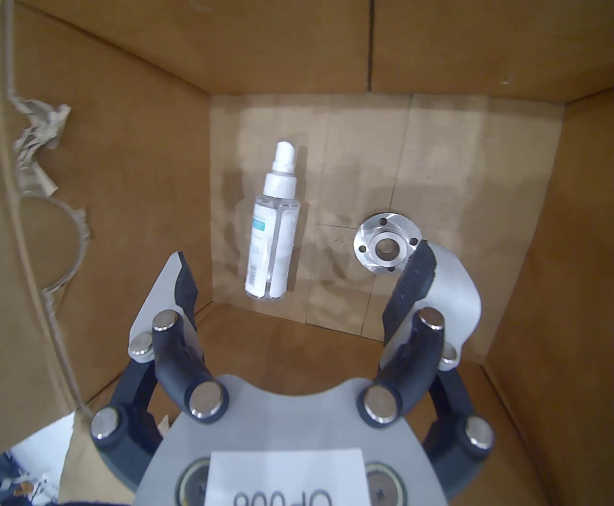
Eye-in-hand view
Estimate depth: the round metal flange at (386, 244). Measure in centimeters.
~19.6 cm
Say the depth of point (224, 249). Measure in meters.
~0.249 m
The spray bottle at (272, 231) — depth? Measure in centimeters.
~18.4 cm
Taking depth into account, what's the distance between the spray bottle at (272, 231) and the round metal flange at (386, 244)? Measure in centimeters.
~9.8 cm
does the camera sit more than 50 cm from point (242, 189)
No
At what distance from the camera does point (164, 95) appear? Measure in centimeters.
~16.7 cm
